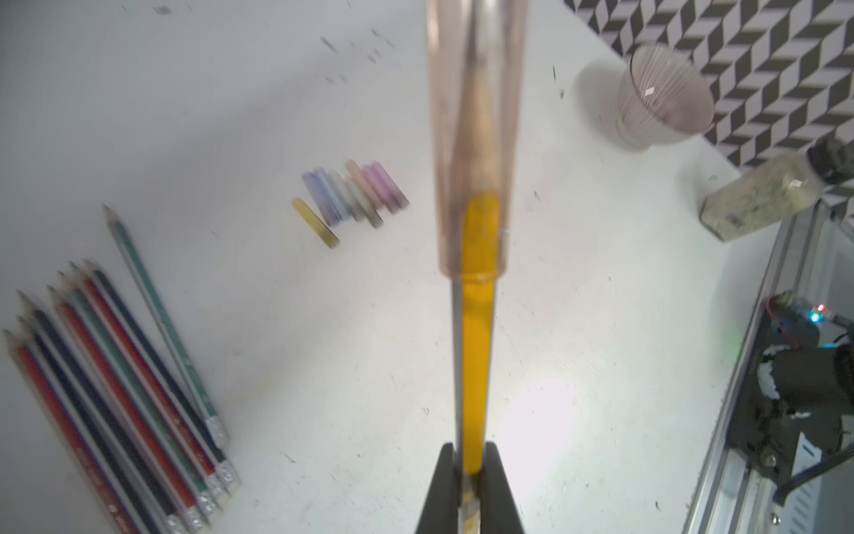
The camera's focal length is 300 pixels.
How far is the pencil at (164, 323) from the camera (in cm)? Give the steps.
Real size ≈ 19.0 cm
Edge pixels: (108, 207), (224, 445)
Apparent size = √((224 − 108)² + (445 − 207)²) = 265 px
Distance = focal length × real size / apparent size = 300 × 19.0 / 265 = 21.5 cm
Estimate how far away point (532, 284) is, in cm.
29.9
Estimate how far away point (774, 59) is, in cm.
39.8
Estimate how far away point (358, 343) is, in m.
0.244
